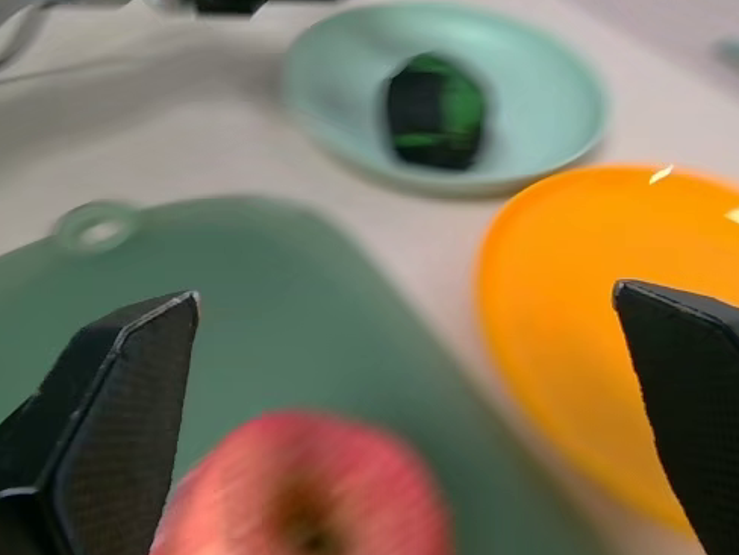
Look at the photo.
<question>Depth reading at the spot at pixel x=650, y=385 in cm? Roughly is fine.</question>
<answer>9 cm</answer>
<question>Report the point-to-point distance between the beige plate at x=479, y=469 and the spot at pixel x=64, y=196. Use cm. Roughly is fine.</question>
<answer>not in frame</answer>
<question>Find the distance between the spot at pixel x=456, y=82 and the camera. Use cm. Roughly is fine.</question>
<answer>32 cm</answer>
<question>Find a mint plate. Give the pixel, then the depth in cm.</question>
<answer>x=541, y=90, 39 cm</answer>
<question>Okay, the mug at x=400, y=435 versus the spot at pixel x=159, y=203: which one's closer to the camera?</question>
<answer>not in this picture</answer>
